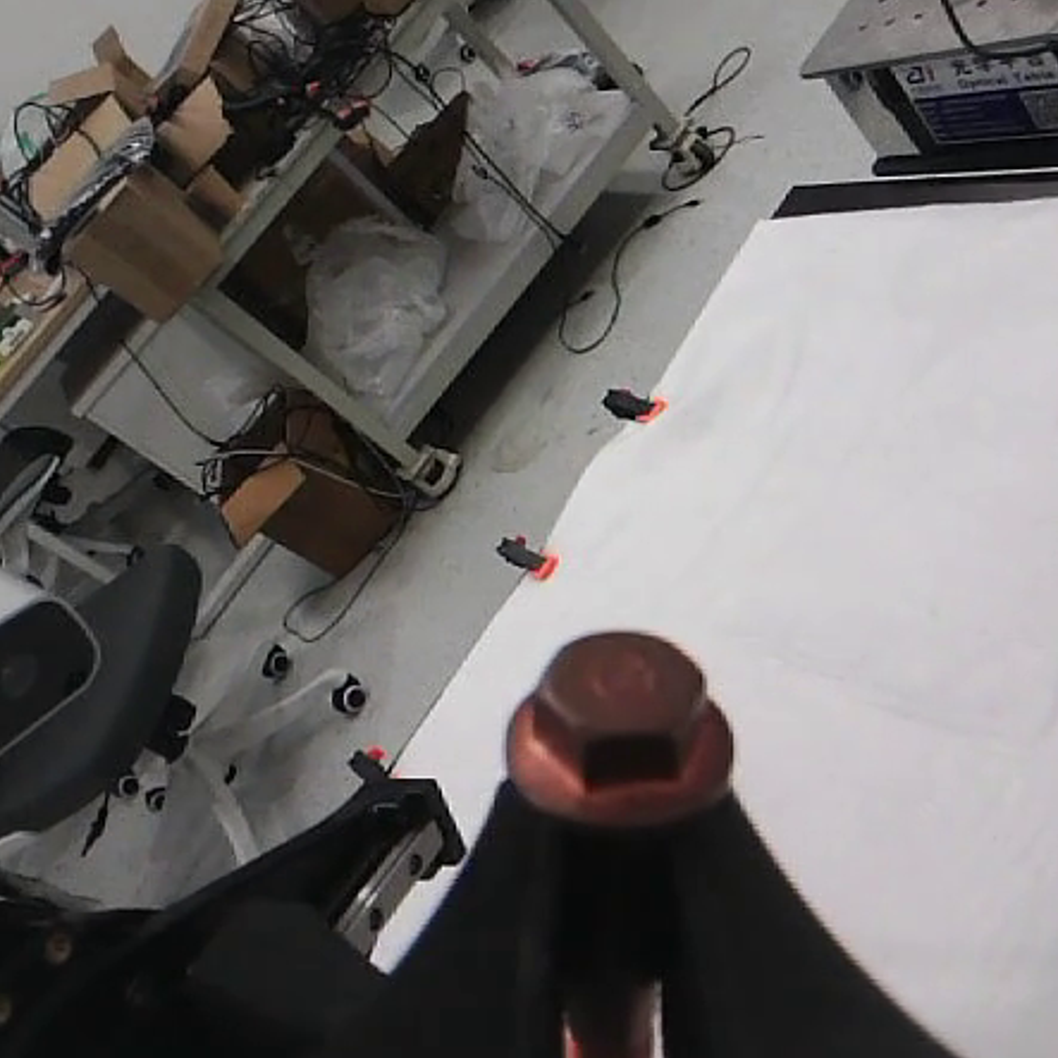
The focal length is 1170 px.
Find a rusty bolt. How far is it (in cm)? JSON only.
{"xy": [622, 739], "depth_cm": 9.9}
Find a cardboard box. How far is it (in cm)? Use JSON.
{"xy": [144, 244], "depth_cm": 220.1}
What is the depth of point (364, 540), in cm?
276.6
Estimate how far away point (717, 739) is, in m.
0.104
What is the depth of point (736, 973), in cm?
8.1
